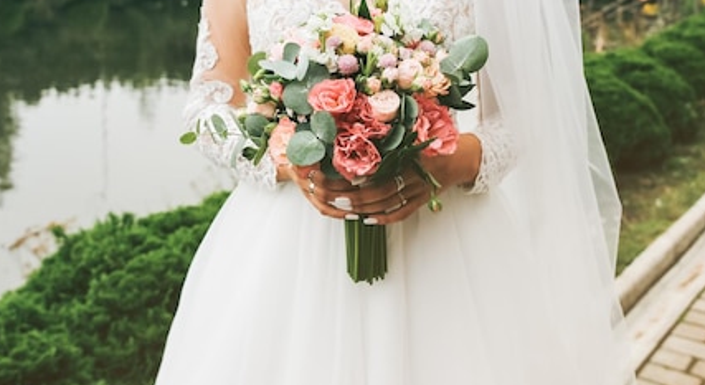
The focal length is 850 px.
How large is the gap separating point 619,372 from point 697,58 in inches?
283

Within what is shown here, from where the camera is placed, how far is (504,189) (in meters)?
2.11

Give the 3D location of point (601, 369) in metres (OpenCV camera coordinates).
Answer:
(0.60, 0.42, 2.03)

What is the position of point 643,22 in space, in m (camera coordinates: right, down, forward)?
(5.38, -3.15, 15.59)

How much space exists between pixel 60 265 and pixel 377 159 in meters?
2.63

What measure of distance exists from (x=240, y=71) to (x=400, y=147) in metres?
0.68

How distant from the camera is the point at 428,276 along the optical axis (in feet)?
5.83

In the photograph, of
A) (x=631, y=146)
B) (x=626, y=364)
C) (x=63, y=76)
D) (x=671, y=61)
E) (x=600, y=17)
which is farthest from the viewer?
(x=63, y=76)

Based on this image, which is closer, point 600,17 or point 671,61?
point 671,61

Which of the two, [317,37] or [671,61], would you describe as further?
[671,61]

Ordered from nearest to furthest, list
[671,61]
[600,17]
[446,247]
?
[446,247], [671,61], [600,17]

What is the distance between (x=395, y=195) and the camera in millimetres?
1565

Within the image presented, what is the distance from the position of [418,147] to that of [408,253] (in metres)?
0.38

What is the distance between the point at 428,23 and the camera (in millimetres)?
1563

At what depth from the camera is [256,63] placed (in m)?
1.57

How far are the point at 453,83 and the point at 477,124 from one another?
40cm

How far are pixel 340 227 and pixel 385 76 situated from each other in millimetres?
450

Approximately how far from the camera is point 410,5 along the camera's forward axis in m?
1.78

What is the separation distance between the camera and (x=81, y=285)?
3638mm

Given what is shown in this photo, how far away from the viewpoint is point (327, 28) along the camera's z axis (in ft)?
4.87

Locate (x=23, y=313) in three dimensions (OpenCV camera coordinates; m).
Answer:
(-1.26, 0.46, 3.32)

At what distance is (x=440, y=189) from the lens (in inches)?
64.8

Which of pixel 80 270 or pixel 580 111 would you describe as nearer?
pixel 580 111
